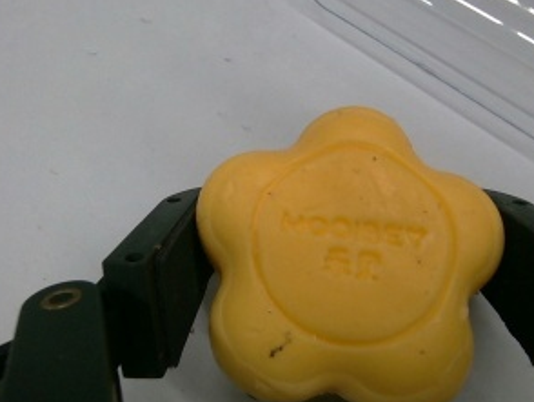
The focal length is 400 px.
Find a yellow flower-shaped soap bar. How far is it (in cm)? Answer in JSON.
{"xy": [351, 235], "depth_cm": 6.5}
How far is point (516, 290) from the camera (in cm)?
8.0
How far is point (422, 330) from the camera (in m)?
0.06
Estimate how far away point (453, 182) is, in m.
0.07
